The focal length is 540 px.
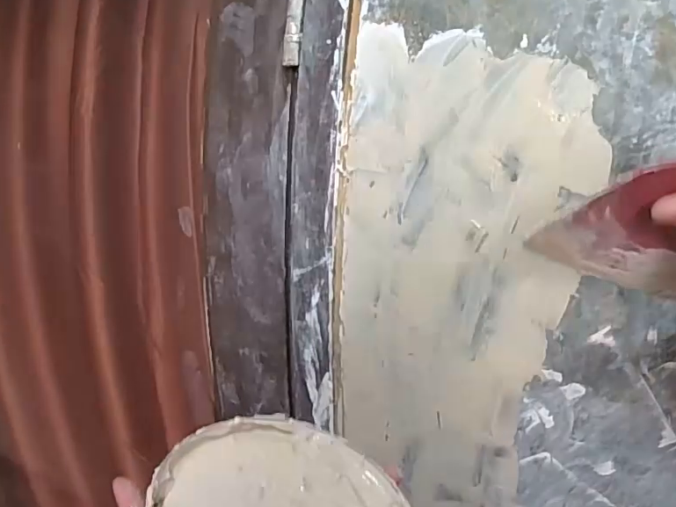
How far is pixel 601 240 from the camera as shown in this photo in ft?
0.78

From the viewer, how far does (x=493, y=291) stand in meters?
0.34

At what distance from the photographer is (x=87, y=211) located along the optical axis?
685 mm

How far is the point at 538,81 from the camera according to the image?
0.991ft

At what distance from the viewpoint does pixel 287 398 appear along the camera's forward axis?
1.388ft

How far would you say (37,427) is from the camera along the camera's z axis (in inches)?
32.59

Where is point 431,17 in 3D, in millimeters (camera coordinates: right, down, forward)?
(52, -149, 314)

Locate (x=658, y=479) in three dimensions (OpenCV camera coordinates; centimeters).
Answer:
(23.6, 17.2, 32.9)

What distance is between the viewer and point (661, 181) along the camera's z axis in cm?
19.5

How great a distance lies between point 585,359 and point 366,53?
250mm

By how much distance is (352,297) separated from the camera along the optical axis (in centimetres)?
37.2

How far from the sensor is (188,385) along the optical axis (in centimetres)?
83.0

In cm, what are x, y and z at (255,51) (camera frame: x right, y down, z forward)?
(-6.4, -14.3, 36.5)

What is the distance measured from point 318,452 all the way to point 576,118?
25.8 centimetres
